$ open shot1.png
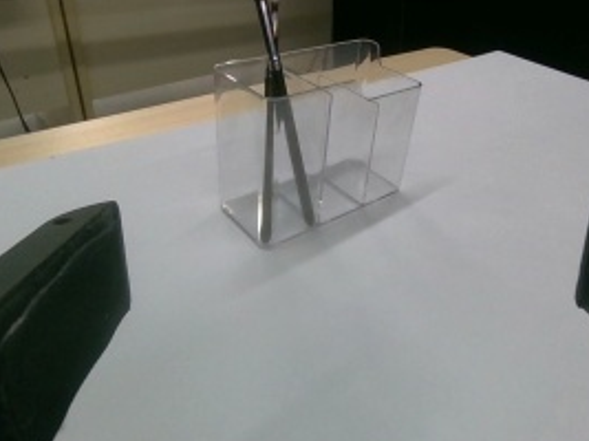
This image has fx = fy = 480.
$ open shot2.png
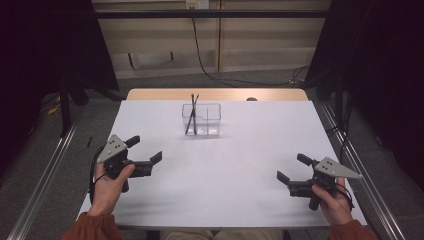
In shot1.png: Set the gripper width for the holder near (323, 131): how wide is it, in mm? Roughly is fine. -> 131
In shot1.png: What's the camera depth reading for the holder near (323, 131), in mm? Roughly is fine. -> 276
